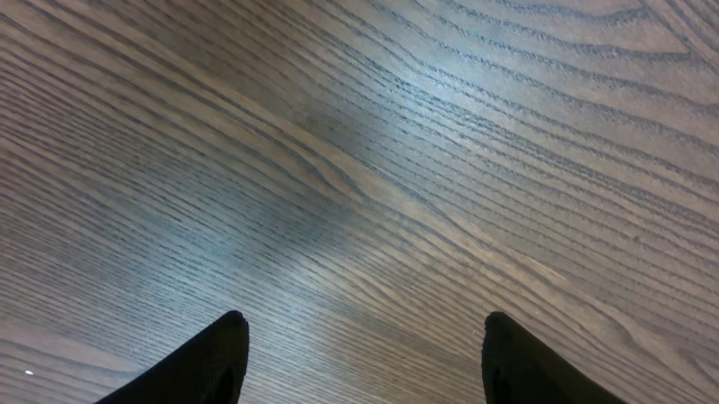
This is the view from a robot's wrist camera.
the spot at (x=178, y=311) camera distance: 7.5 inches
the spot at (x=294, y=90) z-depth: 6.2 inches
closer to viewer the spot at (x=586, y=82) vs the spot at (x=628, y=359): The spot at (x=586, y=82)
the spot at (x=214, y=20) camera range: 5.7 inches
the spot at (x=15, y=236) distance to camera: 6.7 inches
the spot at (x=140, y=291) depth: 7.3 inches
